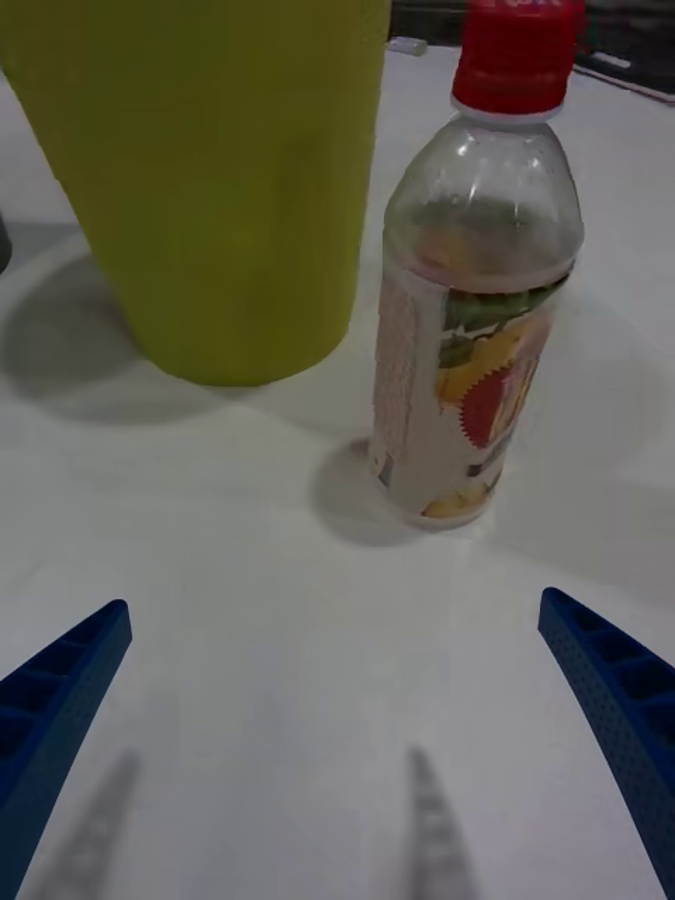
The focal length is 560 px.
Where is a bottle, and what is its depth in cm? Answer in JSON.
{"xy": [477, 251], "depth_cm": 16.7}
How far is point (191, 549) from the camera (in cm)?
27.6
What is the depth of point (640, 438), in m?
0.315
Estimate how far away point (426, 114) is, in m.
0.634
